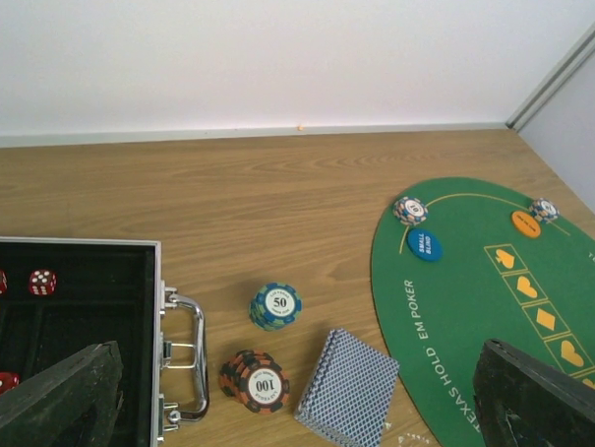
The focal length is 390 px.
(1) How far apart are point [426, 76] and point [158, 399] in real space, point to point?
A: 1.404 m B: 0.912 m C: 2.162 m D: 0.592 m
Solution: D
(2) I need to know: is point [560, 68] nearer the camera than point [234, 89] is?
A: No B: Yes
Solution: A
(3) Quick one: depth of point [579, 292]?
A: 0.126 m B: 0.539 m C: 0.061 m D: 0.261 m
Solution: B
(4) What distance is point [544, 126] from the camera at?
A: 0.793 m B: 1.662 m
Solution: A
(5) Let me know the depth of point [426, 76].
A: 0.304 m B: 1.285 m C: 0.625 m D: 2.642 m
Solution: C
(6) Taking point [158, 399] as the reference, how far behind it is point [567, 321] in depth?
A: 0.039 m B: 0.222 m C: 0.069 m D: 0.124 m
Solution: B
(7) Not the pixel distance, the real one: how far is point [544, 126] from point [579, 292]?
A: 0.199 m B: 0.048 m C: 0.406 m D: 0.098 m
Solution: C
